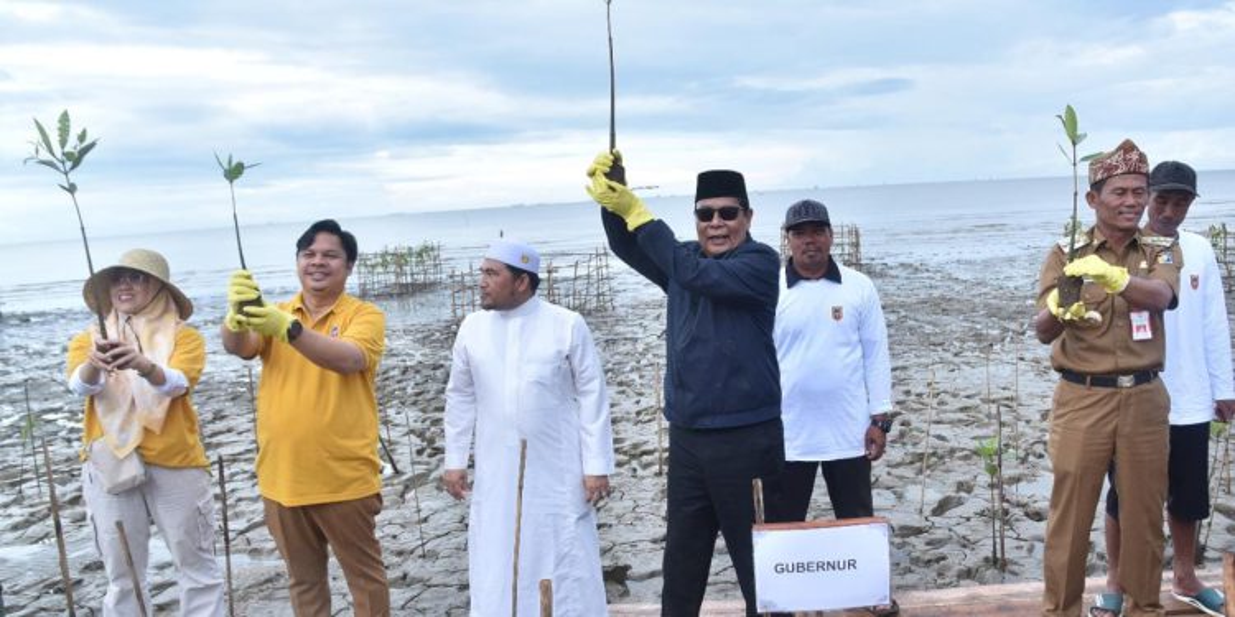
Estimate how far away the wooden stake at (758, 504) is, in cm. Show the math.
Endpoints: (757, 478), (760, 525)
Actual span ≈ 15.6 cm
Span in the image = √((760 − 757)² + (525 − 478)²) = 47 px
Focal length ≈ 800 px
Depth = focal length × actual span ÷ span in the image = 800 × 15.6 ÷ 47 = 265.5 cm
